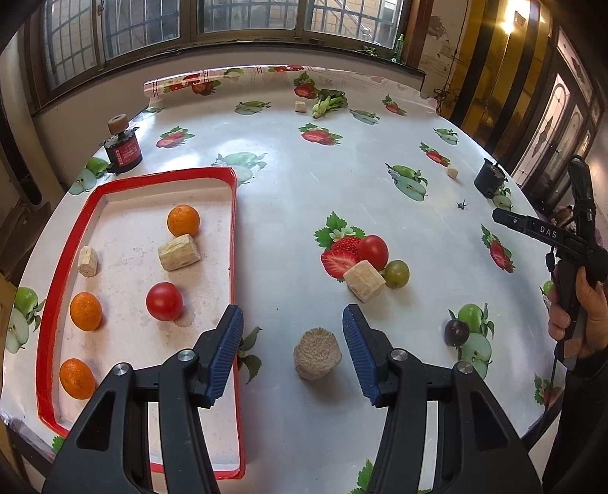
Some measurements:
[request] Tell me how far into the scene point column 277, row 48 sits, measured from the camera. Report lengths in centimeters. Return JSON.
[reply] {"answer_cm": 89.8}
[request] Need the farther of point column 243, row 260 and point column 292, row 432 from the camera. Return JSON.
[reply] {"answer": "point column 243, row 260"}
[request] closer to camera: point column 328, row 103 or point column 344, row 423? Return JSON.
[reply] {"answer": "point column 344, row 423"}
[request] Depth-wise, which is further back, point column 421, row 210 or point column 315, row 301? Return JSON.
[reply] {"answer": "point column 421, row 210"}
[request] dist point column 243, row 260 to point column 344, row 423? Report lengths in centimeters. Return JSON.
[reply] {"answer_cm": 17.1}
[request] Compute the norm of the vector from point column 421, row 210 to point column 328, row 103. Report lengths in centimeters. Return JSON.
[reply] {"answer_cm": 33.0}
